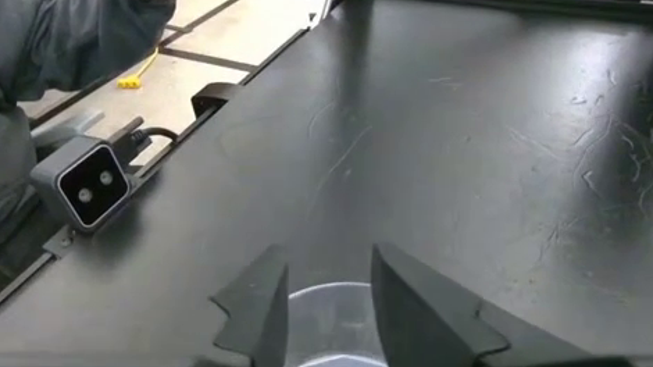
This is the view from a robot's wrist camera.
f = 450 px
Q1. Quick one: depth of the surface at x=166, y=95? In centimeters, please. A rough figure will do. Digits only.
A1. 192

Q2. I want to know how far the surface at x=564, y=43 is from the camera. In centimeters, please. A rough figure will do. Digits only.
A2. 42

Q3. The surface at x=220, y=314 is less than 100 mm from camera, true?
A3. yes

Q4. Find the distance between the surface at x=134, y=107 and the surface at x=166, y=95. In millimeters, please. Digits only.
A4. 148

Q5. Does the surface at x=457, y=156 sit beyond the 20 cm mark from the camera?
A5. yes

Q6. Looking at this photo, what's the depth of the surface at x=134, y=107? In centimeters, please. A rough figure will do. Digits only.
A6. 185

